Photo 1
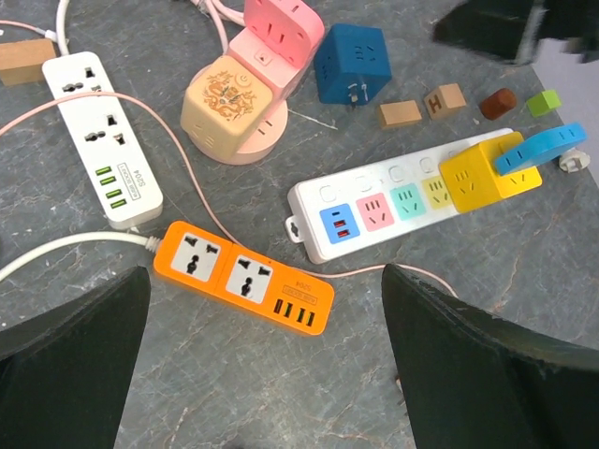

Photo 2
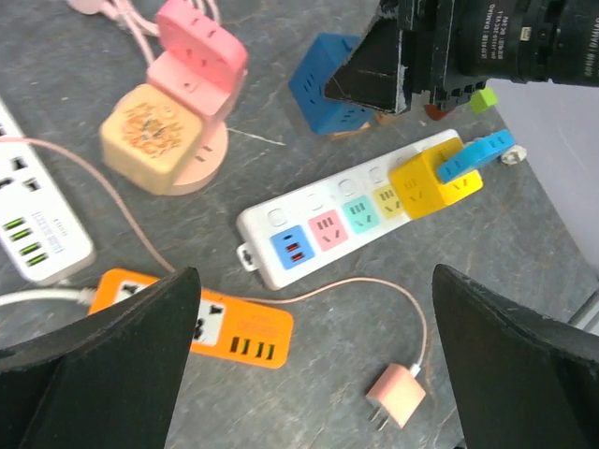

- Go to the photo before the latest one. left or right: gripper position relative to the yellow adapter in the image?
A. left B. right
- A.
